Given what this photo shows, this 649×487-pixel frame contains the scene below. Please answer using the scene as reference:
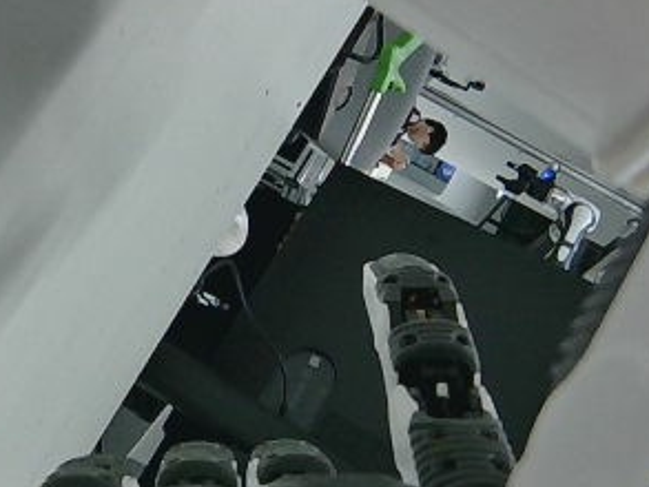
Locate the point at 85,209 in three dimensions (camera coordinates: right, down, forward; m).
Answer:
(-0.069, -0.010, 0.293)

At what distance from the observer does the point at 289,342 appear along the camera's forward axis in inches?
31.95

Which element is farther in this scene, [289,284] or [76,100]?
[289,284]

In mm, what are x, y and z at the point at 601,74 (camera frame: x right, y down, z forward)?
(39, -24, 152)

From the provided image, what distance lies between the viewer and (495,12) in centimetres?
16.2

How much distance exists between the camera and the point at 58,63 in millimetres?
211

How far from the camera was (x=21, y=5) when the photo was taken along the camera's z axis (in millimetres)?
181

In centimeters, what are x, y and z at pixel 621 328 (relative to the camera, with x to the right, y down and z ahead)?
(2.7, 0.8, 9.8)

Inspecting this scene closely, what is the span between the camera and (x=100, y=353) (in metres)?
0.432

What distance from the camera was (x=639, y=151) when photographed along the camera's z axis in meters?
0.135

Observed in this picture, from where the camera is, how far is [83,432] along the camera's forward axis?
501 millimetres

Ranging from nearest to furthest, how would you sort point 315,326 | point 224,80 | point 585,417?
point 585,417, point 224,80, point 315,326

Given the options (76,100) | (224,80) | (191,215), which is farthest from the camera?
(191,215)

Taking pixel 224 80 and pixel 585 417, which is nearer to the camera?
pixel 585 417

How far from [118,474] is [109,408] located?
0.359 m

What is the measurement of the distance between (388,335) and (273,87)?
0.285m

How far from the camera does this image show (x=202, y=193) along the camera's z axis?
0.467 m

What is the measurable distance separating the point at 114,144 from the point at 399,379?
0.111 m

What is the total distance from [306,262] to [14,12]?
2.188ft

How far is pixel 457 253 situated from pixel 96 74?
64.2 centimetres

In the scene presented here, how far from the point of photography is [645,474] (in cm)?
9.1

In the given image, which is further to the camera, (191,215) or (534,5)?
(191,215)

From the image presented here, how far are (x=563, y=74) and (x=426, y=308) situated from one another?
8.9cm
